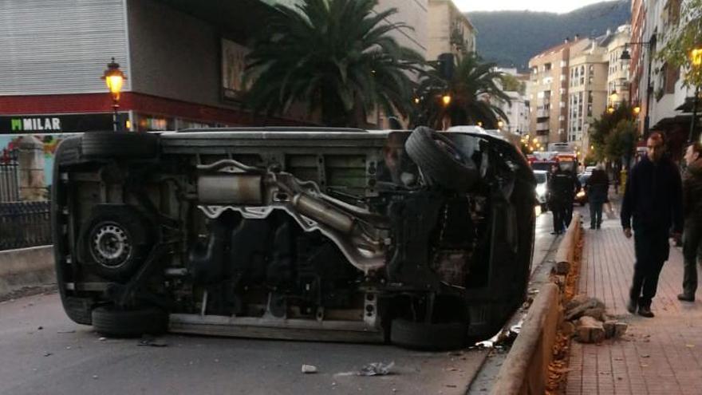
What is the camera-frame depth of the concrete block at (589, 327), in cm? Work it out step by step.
Opposite edges: (574, 330), (604, 330)
Real size parallel to the image plane ≈ 27.0 cm
Apparent size = 604 - 574 = 30 px
Focal length ≈ 620 px
Distance = focal length × real size / apparent size = 620 × 27.0 / 30 = 558.0 cm
